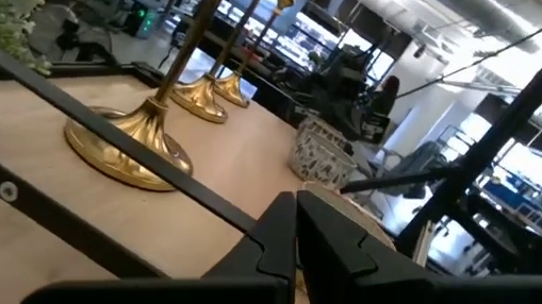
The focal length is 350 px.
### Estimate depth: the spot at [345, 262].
Roughly 6 centimetres.

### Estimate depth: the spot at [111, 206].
Roughly 14 centimetres.

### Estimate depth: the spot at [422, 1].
Roughly 397 centimetres.

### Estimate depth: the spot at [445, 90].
Roughly 400 centimetres.

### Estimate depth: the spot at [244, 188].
Roughly 21 centimetres.

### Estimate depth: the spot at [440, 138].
Roughly 399 centimetres.

